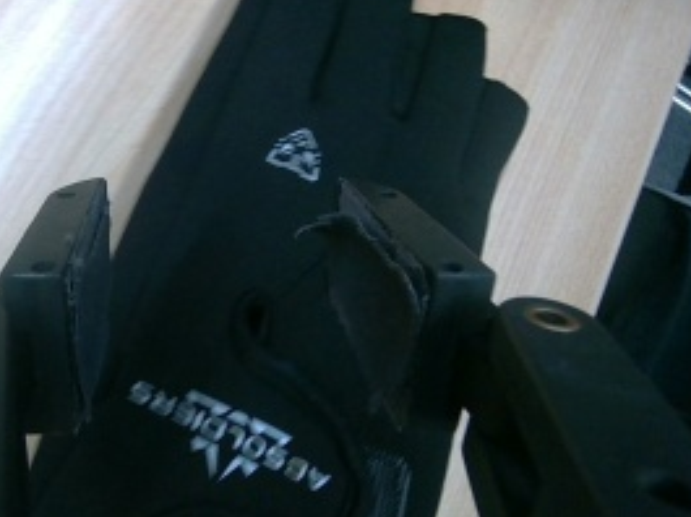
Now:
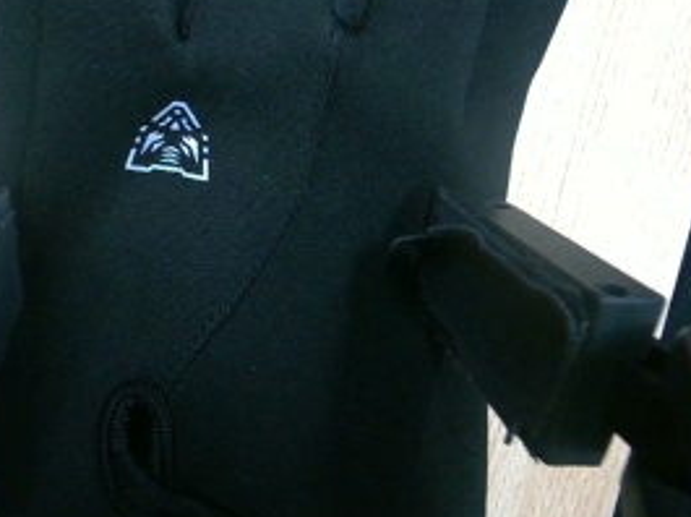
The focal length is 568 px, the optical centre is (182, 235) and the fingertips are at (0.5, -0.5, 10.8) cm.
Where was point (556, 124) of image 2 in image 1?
[517, 214]
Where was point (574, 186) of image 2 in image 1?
[525, 256]
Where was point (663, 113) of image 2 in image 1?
[584, 225]
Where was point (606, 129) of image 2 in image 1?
[548, 225]
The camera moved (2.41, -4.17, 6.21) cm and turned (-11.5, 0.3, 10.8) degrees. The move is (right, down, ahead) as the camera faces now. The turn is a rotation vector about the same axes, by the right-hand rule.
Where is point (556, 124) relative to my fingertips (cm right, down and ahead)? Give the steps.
Same point in image 1: (517, 214)
Lens distortion: small
Without the rotation = (517, 214) rotated by (11.5, -0.3, -10.8) degrees = (505, 33)
Disparity in y = 33 − 124 = -91 px
Pixels from centre = 33 − 235 = -202 px
Depth = (focal length × move down − pixels from centre × move ahead) ÷ disparity = (568 × (-4.17) − (-202) × 6.21) ÷ (-91) = (-2368.56 − (-1254.42)) ÷ (-91) = -1114.14 ÷ (-91) = 12.2 cm
Right of the camera = (x − centre x) × depth ÷ focal length = (556 − 182) × 12.2 ÷ 568 = 8.0 cm
Down from the camera = (y − centre y) × depth ÷ focal length = (124 − 235) × 12.2 ÷ 568 = -2.4 cm
From the fingertips = (right, down, depth) − fingertips = (8.0, -2.4, 12.2) − (0.5, -0.5, 10.8) = (7.5, -1.9, 1.4) cm
Is that point where the fingertips would close? no
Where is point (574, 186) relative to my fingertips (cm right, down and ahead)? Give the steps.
Same point in image 1: (525, 256)
Lens distortion: small
Without the rotation = (525, 256) rotated by (11.5, -0.3, -10.8) degrees = (516, 76)
Disparity in y = 76 − 186 = -110 px
Pixels from centre = 76 − 235 = -159 px
Depth = (focal length × move down − pixels from centre × move ahead) ÷ disparity = (568 × (-4.17) − (-159) × 6.21) ÷ (-110) = (-2368.56 − (-987.39)) ÷ (-110) = -1381.17 ÷ (-110) = 12.6 cm
Right of the camera = (x − centre x) × depth ÷ focal length = (574 − 182) × 12.6 ÷ 568 = 8.7 cm
Down from the camera = (y − centre y) × depth ÷ focal length = (186 − 235) × 12.6 ÷ 568 = -1.1 cm
From the fingertips = (right, down, depth) − fingertips = (8.7, -1.1, 12.6) − (0.5, -0.5, 10.8) = (8.2, -0.6, 1.8) cm
Is that point where the fingertips would close? no
